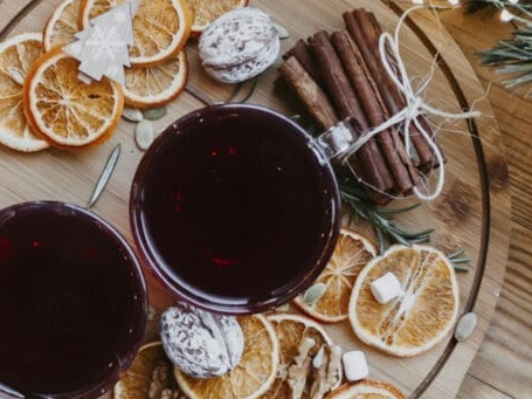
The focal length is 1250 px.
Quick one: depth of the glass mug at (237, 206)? 54.7cm
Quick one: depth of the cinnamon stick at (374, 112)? 57.3cm
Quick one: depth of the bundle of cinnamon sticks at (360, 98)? 57.4cm
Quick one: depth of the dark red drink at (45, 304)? 54.1cm
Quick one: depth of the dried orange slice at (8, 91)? 58.1cm
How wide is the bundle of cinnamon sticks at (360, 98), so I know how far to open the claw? 4.6cm
